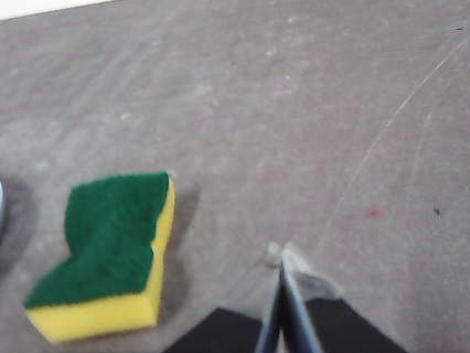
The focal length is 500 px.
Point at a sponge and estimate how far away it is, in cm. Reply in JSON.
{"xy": [103, 290], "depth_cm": 26.1}
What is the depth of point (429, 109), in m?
0.39
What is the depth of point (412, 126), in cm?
37.5
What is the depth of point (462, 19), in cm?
50.1
